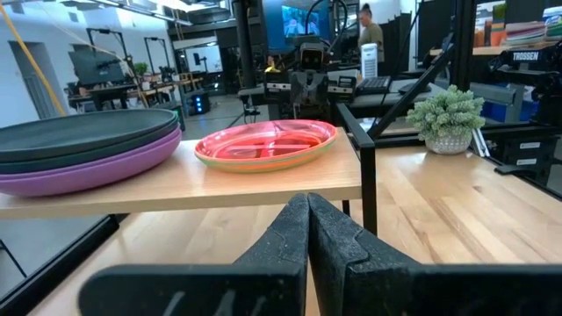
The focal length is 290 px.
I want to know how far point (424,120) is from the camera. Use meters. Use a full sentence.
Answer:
Looking through the camera, point (424,120) is about 0.622 m away.
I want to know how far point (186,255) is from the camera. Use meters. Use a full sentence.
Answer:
The image puts point (186,255) at a depth of 0.393 m.
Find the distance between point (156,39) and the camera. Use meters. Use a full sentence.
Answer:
Judging by eye, point (156,39) is 4.460 m from the camera.
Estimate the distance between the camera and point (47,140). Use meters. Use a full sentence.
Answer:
The distance between the lens and point (47,140) is 0.334 m.
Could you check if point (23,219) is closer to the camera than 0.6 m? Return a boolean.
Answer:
true
